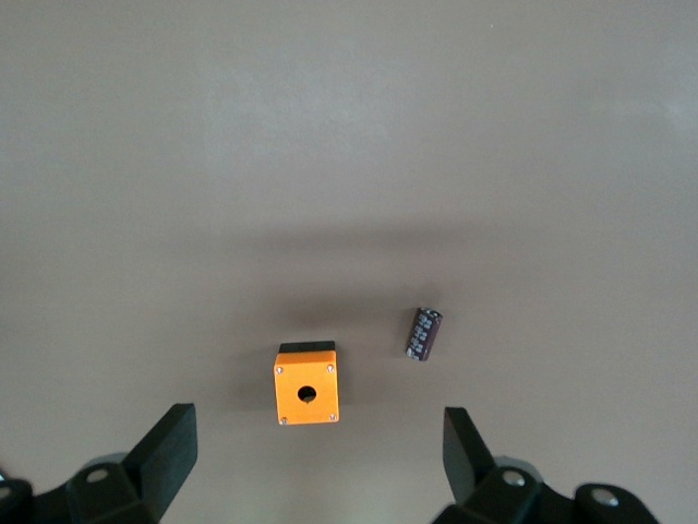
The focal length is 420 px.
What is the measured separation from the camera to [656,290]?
0.55m

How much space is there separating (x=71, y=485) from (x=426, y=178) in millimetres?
456

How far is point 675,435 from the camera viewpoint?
607mm

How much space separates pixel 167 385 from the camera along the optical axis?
0.55 m

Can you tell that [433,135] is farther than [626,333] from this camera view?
No

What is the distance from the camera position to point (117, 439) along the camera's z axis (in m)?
0.56

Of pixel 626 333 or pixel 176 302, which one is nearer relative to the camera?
pixel 176 302

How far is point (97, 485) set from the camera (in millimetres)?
104

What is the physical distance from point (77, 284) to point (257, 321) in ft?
0.73

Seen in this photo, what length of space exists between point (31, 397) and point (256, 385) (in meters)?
0.29

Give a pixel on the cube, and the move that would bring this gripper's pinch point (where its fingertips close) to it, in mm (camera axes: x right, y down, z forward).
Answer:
(307, 385), offset (-42, 85, 338)

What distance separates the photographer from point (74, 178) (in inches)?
18.97

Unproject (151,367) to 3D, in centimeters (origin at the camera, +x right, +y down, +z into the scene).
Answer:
(-25.9, 13.4, 54.1)

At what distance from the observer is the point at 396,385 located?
565mm

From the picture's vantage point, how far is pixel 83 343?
1.734ft

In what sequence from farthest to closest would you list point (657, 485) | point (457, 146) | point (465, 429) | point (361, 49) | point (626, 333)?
point (657, 485) > point (626, 333) > point (457, 146) > point (361, 49) > point (465, 429)

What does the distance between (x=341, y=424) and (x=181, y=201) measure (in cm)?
35.6

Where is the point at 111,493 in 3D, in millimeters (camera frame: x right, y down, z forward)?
(-58, 56, 102)
